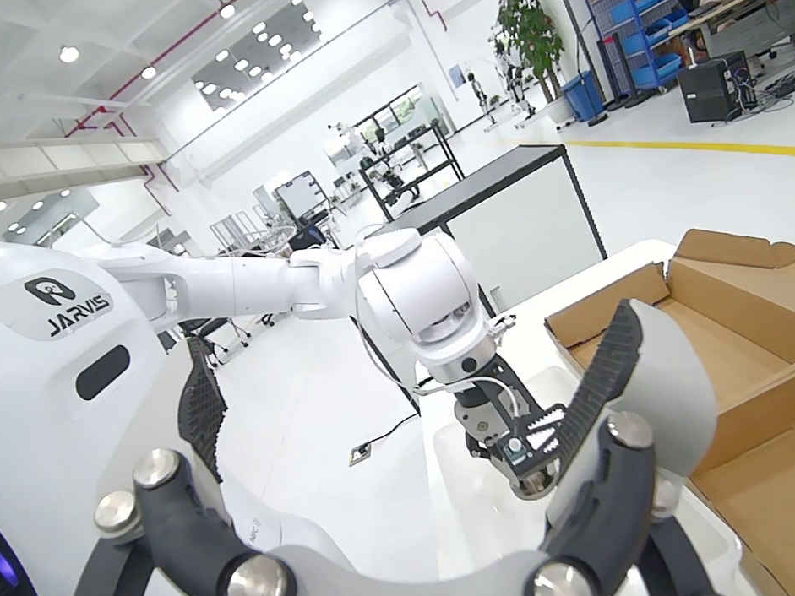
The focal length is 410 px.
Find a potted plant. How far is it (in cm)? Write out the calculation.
Location: (531, 31)
Endpoints: (518, 52), (555, 29)
Apparent span = √((555 - 518)² + (52 - 29)²) = 44 px
Actual span ≈ 45.8 cm
Depth = focal length · actual span / apparent span = 410 · 45.8 / 44 = 426.8 cm
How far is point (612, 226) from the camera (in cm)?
258.4
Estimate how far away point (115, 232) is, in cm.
597.8
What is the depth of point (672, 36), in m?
3.246
